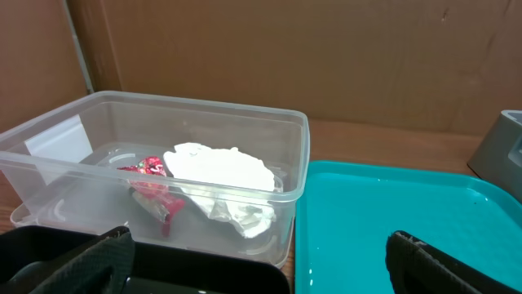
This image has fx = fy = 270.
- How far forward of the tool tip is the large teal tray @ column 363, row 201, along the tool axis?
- 0.226 m or so.
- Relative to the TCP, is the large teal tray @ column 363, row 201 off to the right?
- Yes
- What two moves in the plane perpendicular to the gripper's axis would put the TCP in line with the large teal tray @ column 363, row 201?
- Shift 0.140 m right and 0.156 m down.
